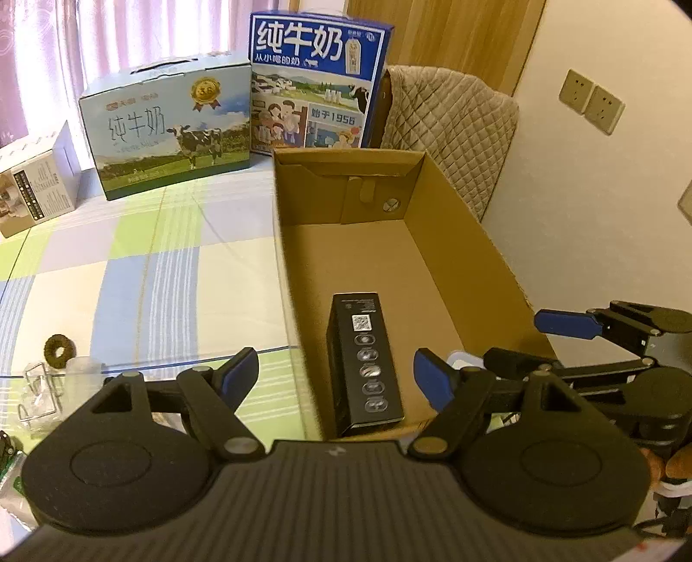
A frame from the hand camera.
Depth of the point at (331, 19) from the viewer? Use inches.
14.5
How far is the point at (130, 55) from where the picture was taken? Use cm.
88.9
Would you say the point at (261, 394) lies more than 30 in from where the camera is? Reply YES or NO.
NO
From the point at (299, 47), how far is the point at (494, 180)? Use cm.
64.4
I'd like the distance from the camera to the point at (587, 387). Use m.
0.115
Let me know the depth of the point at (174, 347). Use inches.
12.8
